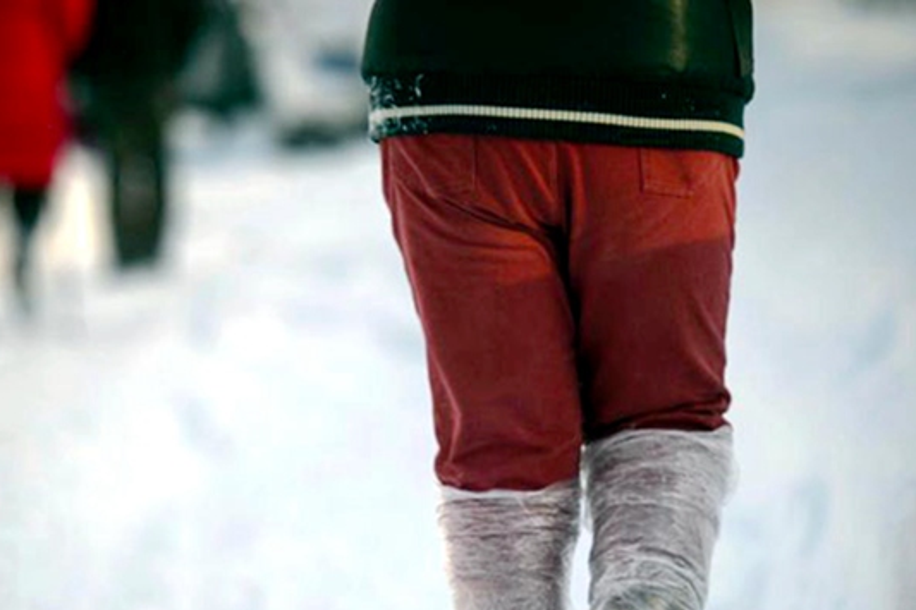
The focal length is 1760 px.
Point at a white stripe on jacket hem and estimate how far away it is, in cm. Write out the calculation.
Pixel: (555, 117)
Opposite edges: (373, 110), (745, 131)
Apparent span = sqrt((745 - 373)^2 + (131 - 110)^2) = 373 px
True span: about 43.0 cm
Depth = focal length * true span / apparent span = 1760 * 43.0 / 373 = 202.9 cm
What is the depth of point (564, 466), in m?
2.035
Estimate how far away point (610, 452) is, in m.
2.057
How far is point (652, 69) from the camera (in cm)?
193.1
